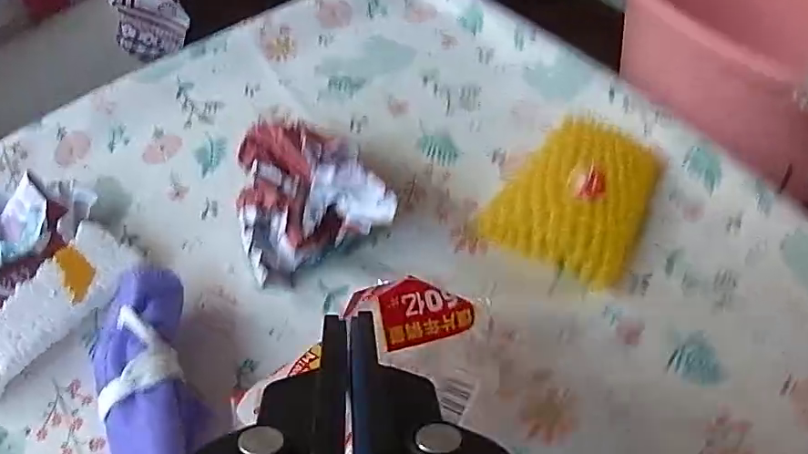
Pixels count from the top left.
At which pixel can you see a pink bucket, and how far away, in m? Write unknown for anything that's not in the picture. -> (x=717, y=46), 0.236 m
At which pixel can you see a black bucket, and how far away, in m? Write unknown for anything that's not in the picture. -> unknown
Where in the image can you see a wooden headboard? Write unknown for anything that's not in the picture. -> unknown
Locate a red label and estimate the distance from the camera (m). Write unknown for anything that's not in the picture. -> (x=425, y=315), 0.133 m
Not the length, the width: how wide is the crumpled red-white paper? Write unknown for anything that's not in the picture. -> roughly 0.052 m
